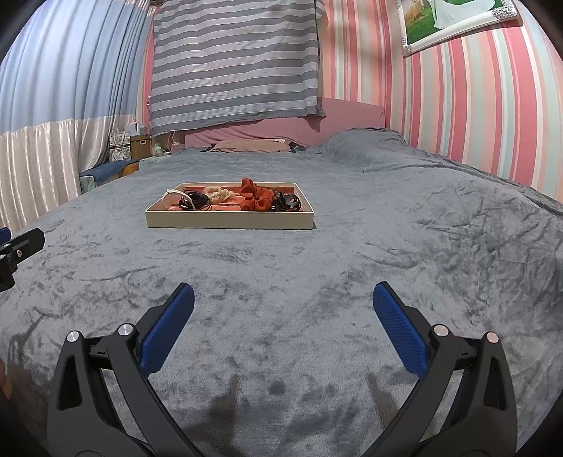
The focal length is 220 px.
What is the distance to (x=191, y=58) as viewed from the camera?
5.067 ft

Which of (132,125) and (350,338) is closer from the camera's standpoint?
(350,338)

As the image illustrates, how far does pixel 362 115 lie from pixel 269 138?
0.939 metres

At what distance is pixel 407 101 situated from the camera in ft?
4.613

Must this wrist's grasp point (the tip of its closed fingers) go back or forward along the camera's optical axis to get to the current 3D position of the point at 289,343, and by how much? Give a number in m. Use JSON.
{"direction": "forward", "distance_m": 0.050}

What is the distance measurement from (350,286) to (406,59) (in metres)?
2.071

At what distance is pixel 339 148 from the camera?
141.7cm

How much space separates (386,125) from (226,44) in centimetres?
178.2

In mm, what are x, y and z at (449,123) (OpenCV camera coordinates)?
(1065, -640, 966)

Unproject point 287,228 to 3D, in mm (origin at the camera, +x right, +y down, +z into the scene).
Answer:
(10, 8, 399)

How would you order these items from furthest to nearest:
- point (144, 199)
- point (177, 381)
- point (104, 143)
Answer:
point (104, 143)
point (144, 199)
point (177, 381)

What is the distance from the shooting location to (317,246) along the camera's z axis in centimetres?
34.0

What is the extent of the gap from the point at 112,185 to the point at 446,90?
77.04 inches

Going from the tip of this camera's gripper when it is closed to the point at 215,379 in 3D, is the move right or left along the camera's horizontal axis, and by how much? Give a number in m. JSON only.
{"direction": "left", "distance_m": 0.055}

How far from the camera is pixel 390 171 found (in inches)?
27.71

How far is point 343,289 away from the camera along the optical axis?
0.812 feet

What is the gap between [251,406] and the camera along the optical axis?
11.7 cm

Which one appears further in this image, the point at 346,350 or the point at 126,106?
the point at 126,106

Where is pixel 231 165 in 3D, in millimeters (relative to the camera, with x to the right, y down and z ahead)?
(-258, -300, 1065)

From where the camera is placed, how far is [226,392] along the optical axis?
12.6 cm

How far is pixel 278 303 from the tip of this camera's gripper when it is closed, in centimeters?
11.0

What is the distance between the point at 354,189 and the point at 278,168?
44.2 centimetres

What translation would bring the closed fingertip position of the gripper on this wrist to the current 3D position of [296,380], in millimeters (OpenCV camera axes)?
(10, 90, 12)

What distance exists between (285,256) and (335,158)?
1.200m

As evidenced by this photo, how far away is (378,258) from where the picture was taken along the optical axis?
11.96 inches

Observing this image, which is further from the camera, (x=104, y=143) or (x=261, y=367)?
(x=104, y=143)

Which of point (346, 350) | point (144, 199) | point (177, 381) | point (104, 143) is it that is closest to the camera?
point (177, 381)
